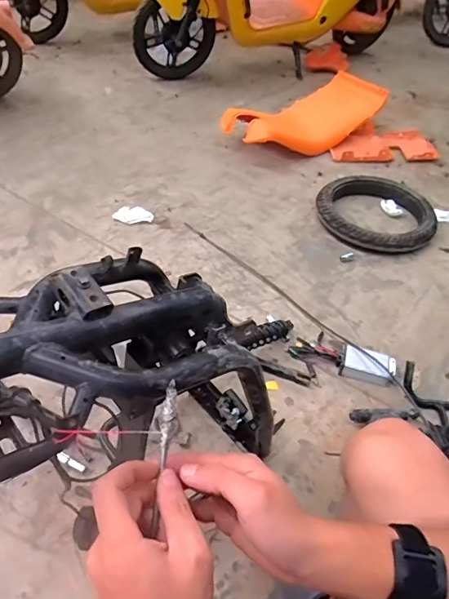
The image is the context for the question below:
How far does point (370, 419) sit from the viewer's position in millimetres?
925

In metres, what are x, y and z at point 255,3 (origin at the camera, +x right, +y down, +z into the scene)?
(0.118, -1.142, 1.756)

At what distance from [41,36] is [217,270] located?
1.646 m

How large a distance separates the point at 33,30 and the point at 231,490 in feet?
7.777

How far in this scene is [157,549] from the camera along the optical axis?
280 millimetres

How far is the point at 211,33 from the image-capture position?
1.834m

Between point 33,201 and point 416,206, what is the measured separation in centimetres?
114.7

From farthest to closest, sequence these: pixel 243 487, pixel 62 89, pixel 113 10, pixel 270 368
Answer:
pixel 113 10 → pixel 62 89 → pixel 270 368 → pixel 243 487

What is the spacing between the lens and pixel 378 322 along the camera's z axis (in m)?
1.132

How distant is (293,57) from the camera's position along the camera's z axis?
1.926 m

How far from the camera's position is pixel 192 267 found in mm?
1235

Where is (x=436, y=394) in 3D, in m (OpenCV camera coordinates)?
(0.473, 0.212, 1.017)

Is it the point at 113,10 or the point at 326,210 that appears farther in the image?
the point at 113,10

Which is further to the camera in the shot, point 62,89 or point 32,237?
point 62,89

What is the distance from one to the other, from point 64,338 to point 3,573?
1.692 feet

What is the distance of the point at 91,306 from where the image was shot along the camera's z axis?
0.467m

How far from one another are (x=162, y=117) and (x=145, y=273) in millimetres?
1285

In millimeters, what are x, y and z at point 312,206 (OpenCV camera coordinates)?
(270, -285, 1401)

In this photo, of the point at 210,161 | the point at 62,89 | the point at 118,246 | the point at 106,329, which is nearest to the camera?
the point at 106,329

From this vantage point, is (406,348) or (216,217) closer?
(406,348)

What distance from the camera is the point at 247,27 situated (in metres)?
1.735

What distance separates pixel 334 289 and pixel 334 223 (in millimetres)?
211

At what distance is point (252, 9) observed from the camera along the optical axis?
5.828 ft
